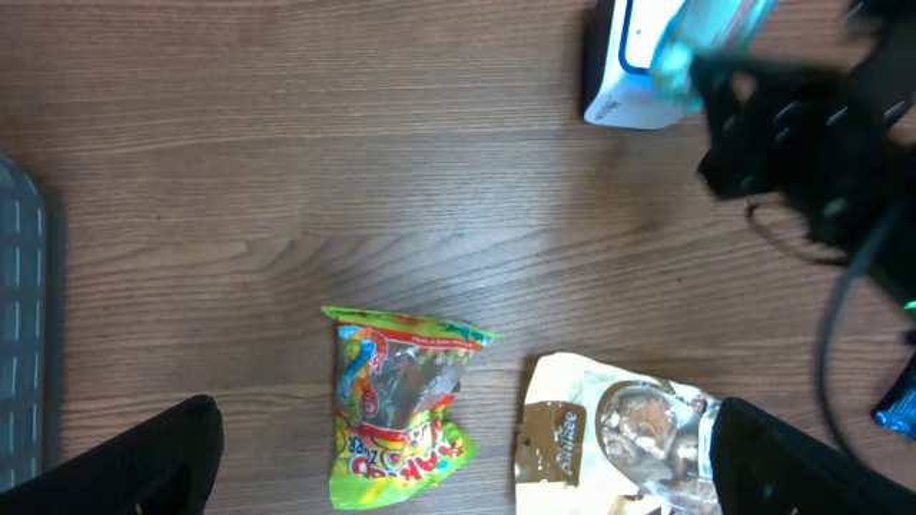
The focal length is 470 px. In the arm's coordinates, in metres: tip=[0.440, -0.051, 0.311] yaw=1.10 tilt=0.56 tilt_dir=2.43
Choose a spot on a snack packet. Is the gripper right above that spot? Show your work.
Snack packet: pixel (405, 355)
Where the gripper would land: (406, 328)
Gap right in the picture ≈ -0.001 m
Gap up in the picture ≈ -0.021 m
Picture right, in the arm's axes = (cos(yaw), sin(yaw)) = (cos(1.10), sin(1.10)) = (0.454, 0.891)
Picture up, in the arm's axes = (-sin(yaw), cos(yaw)) = (-0.891, 0.454)
Move = gap right × picture right + gap up × picture up = -0.001 × (0.454, 0.891) + (-0.021) × (-0.891, 0.454) = (0.018, -0.010) m
Target = tip + move = (0.440, -0.051) + (0.018, -0.010) = (0.458, -0.061) m
Distance to move = √(0.018² + (-0.010)²) = 0.021 m
Lined up (within 0.02 m)? 0.021 ≥ 0.02, so no
